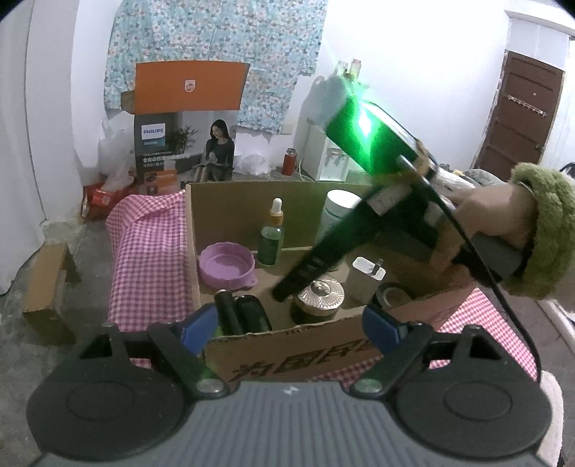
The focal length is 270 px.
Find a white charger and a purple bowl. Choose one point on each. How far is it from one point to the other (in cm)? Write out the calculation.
White charger: pixel (366, 274), depth ≈ 32.4 cm
Purple bowl: pixel (226, 266), depth ≈ 34.8 cm
Offset in the image plane ≈ 18.1 cm
Depth offset = 34.8 - 32.4 = 2.4 cm
Distance = √(offset in the image plane² + depth offset²) = √(18.1² + 2.4²) = 18.3 cm
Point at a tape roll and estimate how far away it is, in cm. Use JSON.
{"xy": [393, 294], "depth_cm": 34.8}
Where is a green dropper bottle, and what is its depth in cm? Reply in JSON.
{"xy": [271, 235], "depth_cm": 34.5}
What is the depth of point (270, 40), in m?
1.32
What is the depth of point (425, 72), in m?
1.69
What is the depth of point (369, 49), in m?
1.50
